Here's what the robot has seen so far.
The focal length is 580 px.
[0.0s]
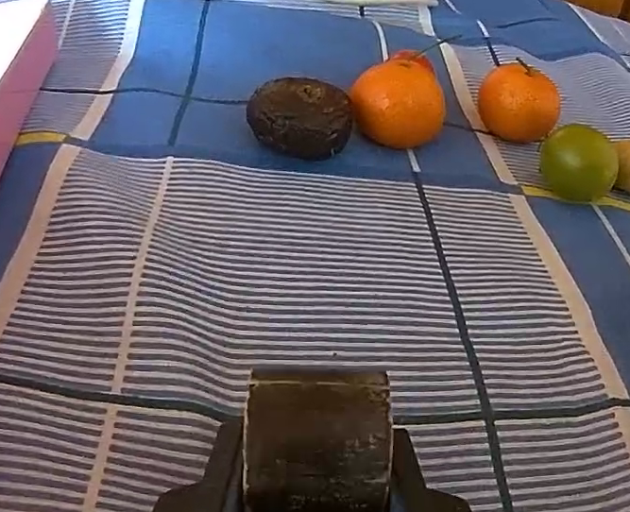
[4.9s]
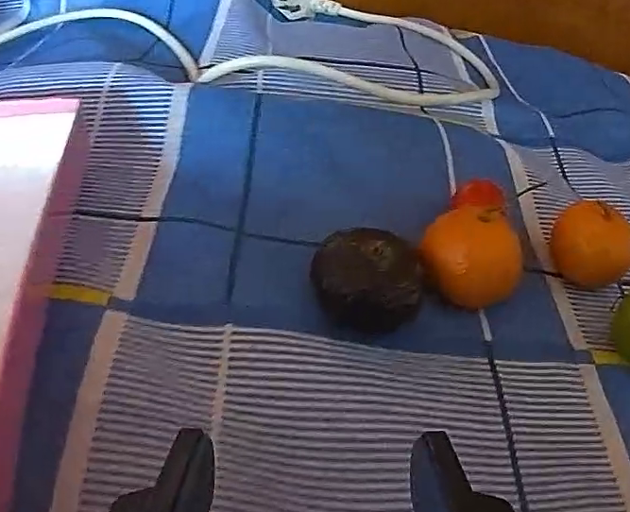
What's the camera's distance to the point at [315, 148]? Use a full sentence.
The depth of the point at [315, 148] is 26.4 cm.

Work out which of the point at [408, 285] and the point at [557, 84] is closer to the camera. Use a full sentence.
In this photo, of the point at [408, 285] and the point at [557, 84], the one closer to the camera is the point at [408, 285].

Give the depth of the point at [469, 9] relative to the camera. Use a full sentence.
From the lens, the point at [469, 9] is about 43.6 cm away.

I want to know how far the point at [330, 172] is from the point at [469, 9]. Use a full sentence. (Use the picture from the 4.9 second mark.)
Taking depth into account, the point at [330, 172] and the point at [469, 9] are 27.3 cm apart.

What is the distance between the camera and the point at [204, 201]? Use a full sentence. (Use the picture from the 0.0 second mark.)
From the lens, the point at [204, 201] is about 18.9 cm away.

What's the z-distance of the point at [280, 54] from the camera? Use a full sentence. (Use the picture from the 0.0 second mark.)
The point at [280, 54] has a depth from the camera of 27.5 cm.

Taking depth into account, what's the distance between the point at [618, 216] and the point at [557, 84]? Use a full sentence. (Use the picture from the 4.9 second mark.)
The segment joining the point at [618, 216] and the point at [557, 84] has a length of 19.6 cm.

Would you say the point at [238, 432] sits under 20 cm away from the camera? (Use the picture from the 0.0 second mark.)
Yes

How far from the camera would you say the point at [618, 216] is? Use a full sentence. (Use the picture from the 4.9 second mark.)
The point at [618, 216] is at a depth of 22.6 cm.

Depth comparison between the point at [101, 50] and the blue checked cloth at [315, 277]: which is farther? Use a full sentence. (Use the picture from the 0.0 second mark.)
Between the point at [101, 50] and the blue checked cloth at [315, 277], the one lying at greater depth is the point at [101, 50].

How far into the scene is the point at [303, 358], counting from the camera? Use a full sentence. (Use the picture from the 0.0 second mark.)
From the lens, the point at [303, 358] is about 14.5 cm away.

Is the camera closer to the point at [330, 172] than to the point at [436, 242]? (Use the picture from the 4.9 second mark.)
No

